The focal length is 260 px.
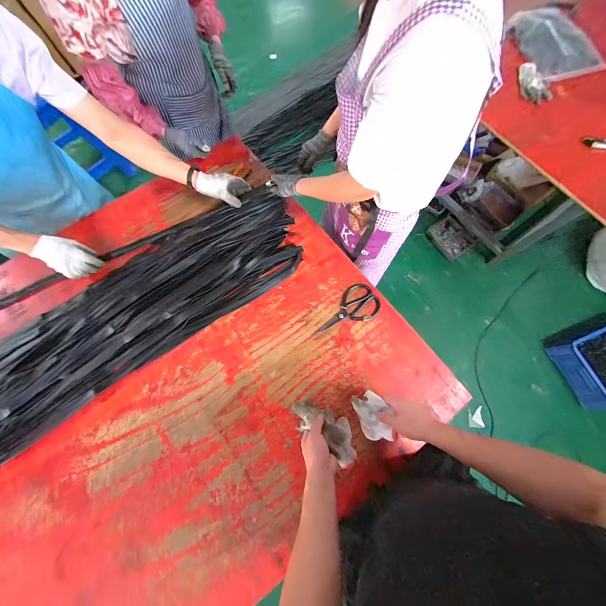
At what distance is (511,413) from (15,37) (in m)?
2.229

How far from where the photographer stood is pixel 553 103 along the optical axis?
1065 millimetres

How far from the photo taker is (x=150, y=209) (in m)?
0.923

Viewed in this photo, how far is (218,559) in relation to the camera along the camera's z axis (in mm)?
610

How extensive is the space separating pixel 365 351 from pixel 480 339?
1145mm

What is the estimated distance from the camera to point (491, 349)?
1469mm

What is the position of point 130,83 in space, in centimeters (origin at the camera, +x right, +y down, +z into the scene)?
(-51.3, -65.2, 77.0)

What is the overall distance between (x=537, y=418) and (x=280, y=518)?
1468 mm

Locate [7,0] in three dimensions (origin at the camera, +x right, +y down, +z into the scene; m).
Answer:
(-1.687, -1.727, 1.481)

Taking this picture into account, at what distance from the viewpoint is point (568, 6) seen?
1.373 meters

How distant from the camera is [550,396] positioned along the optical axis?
1337 millimetres

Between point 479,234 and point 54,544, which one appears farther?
point 479,234

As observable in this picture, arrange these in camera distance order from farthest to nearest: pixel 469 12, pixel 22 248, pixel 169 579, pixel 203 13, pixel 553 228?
pixel 553 228
pixel 203 13
pixel 22 248
pixel 169 579
pixel 469 12

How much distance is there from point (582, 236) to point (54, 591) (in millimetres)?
2581

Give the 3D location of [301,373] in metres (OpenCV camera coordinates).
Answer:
(-0.004, 0.202, 0.738)

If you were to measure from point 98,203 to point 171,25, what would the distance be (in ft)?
1.925

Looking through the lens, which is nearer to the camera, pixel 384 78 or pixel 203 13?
pixel 384 78

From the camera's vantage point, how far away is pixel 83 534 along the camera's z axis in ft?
2.076

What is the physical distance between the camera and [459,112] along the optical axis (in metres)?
0.483

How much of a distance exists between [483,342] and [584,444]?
622 millimetres

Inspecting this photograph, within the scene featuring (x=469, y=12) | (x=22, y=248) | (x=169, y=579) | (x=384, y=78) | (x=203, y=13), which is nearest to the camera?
(x=469, y=12)

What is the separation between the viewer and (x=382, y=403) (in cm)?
61.6

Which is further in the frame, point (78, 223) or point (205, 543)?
point (78, 223)
